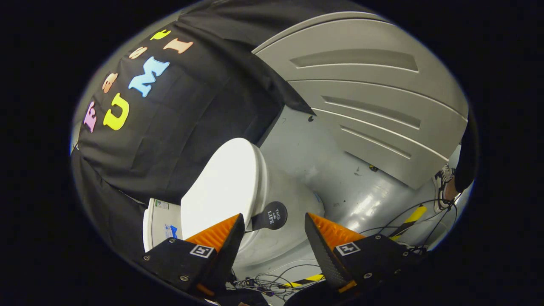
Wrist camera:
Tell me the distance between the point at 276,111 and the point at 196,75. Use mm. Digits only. 798
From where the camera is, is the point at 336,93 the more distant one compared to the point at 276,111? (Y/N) N
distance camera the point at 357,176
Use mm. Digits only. 529
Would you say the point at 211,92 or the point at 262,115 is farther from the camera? point at 262,115
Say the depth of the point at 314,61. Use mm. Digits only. 158
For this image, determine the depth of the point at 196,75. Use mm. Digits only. 725
